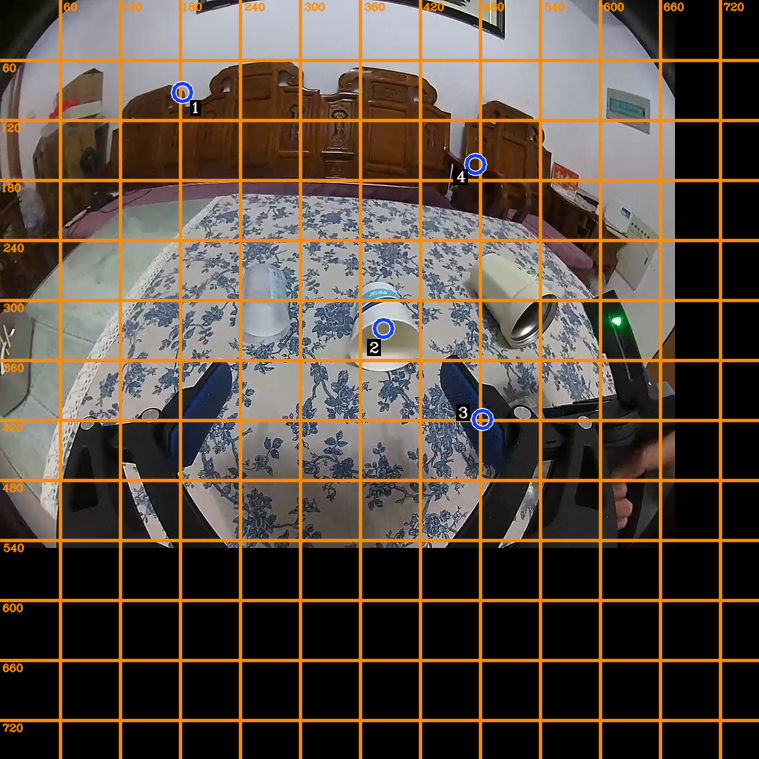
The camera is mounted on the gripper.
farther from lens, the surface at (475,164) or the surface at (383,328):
the surface at (475,164)
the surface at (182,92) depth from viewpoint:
0.976 m
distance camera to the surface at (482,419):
0.072 m
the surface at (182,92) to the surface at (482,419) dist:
1.748 m
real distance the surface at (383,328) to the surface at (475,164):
1.422 m
